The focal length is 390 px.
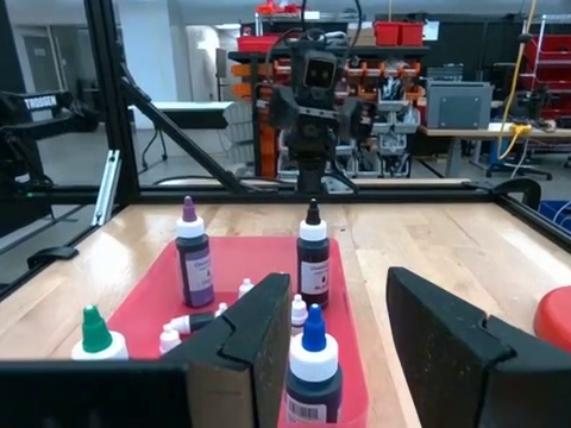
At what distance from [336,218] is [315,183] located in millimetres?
95

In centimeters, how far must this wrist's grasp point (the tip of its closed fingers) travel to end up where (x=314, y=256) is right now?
28.5

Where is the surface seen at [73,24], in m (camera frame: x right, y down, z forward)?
(-2.187, -1.961, 4.055)

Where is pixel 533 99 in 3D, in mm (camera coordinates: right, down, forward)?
(1541, -713, 2307)

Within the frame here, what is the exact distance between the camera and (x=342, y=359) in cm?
34.2

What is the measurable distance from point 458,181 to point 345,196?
10.53 inches

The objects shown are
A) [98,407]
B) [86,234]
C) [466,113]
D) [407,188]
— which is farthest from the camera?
[466,113]

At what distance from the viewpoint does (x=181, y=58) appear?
4275mm

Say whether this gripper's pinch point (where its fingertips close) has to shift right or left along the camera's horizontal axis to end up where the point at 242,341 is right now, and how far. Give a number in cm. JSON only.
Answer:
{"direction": "left", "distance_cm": 2.3}

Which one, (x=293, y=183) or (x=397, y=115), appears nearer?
(x=293, y=183)

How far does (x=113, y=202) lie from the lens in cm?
68.3

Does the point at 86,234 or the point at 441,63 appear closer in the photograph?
the point at 86,234

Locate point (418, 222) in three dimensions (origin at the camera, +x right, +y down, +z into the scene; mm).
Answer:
(225, 15, 643)

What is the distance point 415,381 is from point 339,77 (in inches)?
21.41

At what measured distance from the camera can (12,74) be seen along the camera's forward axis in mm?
2542

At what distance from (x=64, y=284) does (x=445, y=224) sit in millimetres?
564

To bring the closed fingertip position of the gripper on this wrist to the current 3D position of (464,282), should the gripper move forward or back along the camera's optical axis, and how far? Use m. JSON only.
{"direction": "forward", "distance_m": 0.353}

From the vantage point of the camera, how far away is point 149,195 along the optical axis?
769 mm

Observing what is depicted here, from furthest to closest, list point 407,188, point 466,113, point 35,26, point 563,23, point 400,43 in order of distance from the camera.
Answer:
1. point 35,26
2. point 563,23
3. point 466,113
4. point 400,43
5. point 407,188

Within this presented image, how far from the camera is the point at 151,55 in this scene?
4.280m

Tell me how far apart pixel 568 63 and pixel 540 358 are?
3595 millimetres

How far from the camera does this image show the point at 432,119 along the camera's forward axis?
6.446 ft

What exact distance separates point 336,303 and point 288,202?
0.357 meters

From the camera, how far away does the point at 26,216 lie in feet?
8.677

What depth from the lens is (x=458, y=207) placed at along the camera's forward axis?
27.86 inches

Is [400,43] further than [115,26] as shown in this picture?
Yes

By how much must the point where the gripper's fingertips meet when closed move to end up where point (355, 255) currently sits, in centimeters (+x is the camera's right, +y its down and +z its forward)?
(8.3, 3.9, 43.1)
